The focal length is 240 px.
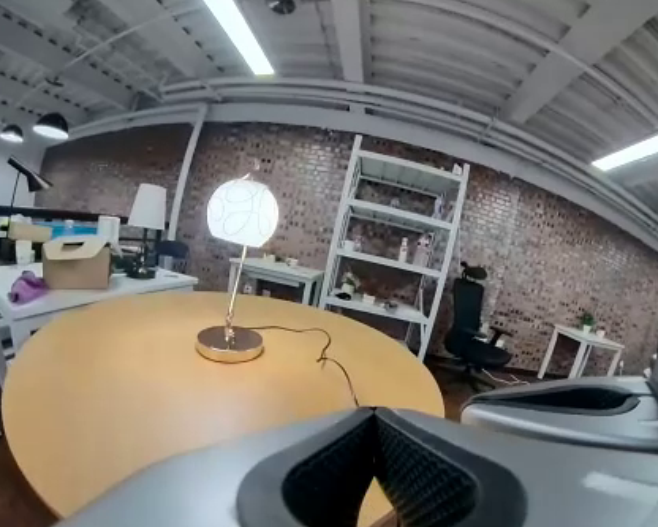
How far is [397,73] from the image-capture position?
7.044 feet

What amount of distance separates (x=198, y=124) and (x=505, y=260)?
4.100 m

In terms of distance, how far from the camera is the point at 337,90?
87.41 inches

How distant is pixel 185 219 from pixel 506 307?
4.127m

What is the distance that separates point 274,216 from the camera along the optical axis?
0.454 m

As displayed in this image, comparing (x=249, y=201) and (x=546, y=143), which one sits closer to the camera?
(x=249, y=201)

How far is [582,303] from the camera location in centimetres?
204.4

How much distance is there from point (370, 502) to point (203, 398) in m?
0.296

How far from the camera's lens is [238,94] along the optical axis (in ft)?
8.166

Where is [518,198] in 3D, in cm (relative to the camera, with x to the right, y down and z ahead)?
(215.4, -82.3, 223.1)

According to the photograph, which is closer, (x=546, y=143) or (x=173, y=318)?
(x=173, y=318)

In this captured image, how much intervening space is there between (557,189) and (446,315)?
7.069 ft

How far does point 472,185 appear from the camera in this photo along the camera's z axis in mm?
2336

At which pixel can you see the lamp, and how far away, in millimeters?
(239, 214), 402 millimeters

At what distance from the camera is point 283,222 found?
107.69 inches

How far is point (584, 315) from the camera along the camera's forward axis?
2018 mm

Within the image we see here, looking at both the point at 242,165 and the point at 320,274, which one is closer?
the point at 320,274

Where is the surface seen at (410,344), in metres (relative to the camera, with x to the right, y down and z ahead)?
(0.880, 0.885, 2.405)
